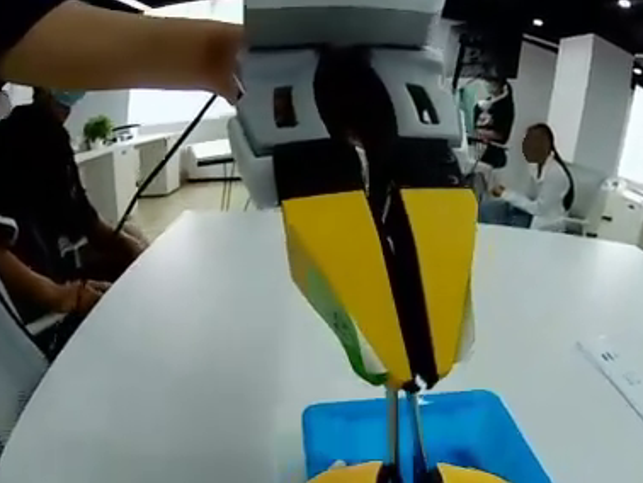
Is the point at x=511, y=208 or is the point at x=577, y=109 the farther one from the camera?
That's the point at x=577, y=109.
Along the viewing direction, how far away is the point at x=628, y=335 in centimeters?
Looks like 33.1 cm.
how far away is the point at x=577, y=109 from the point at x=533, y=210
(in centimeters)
Around 230.6 cm.
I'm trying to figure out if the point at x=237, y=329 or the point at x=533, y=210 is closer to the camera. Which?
The point at x=237, y=329 is nearer.
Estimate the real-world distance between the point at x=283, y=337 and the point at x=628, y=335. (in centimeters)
My estimate is 43.4 cm.
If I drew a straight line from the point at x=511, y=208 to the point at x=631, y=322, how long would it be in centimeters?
Around 176.1 cm, point to point.
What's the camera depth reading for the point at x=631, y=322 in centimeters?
Approximately 36.3 cm.
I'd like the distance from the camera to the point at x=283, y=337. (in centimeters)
Around 33.7 cm.
